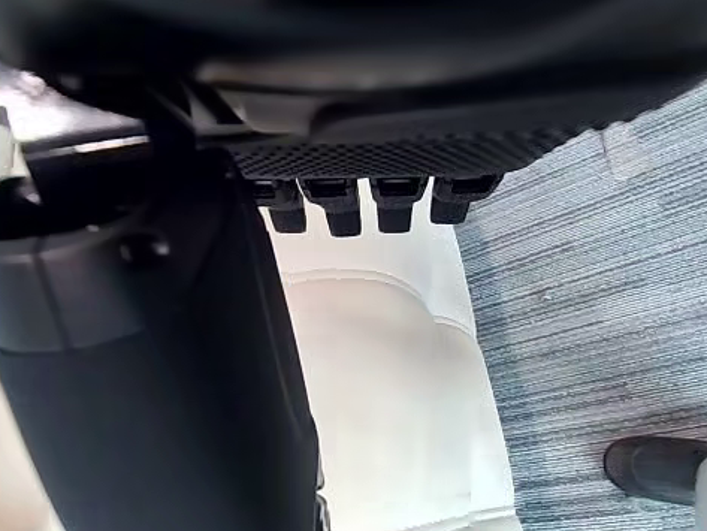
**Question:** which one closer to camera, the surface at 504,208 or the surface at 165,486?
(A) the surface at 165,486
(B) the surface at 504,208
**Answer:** A

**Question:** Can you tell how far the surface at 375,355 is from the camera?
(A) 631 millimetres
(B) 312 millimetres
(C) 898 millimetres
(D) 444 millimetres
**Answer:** B

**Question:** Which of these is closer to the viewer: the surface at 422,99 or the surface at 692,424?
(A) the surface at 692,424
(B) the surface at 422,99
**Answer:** B

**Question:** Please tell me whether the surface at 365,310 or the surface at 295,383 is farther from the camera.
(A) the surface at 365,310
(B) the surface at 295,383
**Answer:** A

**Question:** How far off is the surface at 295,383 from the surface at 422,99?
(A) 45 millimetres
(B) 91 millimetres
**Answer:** A

